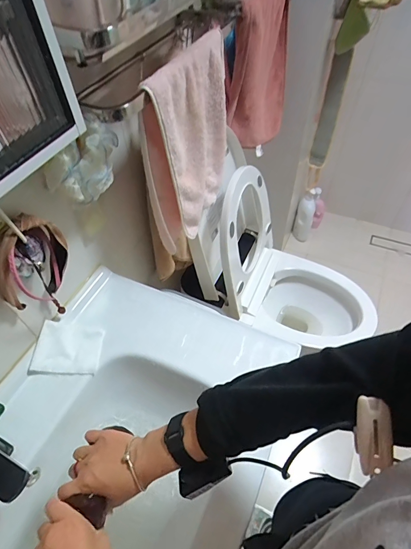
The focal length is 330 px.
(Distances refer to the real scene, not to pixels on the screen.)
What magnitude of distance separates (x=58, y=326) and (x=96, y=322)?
73 millimetres

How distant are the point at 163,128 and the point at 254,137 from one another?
1.967 feet

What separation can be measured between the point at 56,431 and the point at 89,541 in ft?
0.872

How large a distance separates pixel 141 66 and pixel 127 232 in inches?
15.74

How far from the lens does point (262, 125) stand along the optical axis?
1.057 m

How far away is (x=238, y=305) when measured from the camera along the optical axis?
110.1 centimetres

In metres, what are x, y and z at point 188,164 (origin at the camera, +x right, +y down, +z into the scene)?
(-0.033, -0.220, 0.662)

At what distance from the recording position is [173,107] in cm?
54.9

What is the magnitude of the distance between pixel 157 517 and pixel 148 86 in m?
0.706

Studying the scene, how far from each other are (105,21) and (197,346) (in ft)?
1.754

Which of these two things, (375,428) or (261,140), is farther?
(261,140)

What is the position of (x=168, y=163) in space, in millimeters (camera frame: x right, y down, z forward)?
(-68, -201, 602)

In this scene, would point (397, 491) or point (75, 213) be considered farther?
point (75, 213)

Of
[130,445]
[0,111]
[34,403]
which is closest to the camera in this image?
[0,111]

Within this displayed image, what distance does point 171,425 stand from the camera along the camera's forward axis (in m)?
0.418

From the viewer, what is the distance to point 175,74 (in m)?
0.531

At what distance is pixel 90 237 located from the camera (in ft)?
2.281

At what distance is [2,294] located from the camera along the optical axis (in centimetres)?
52.4

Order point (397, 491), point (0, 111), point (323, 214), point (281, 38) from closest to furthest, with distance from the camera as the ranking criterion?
point (397, 491) → point (0, 111) → point (281, 38) → point (323, 214)

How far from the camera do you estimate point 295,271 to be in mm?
1329

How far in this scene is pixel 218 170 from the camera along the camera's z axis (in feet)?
2.699

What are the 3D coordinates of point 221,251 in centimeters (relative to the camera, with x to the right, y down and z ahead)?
(4.5, -6.4, 92.8)
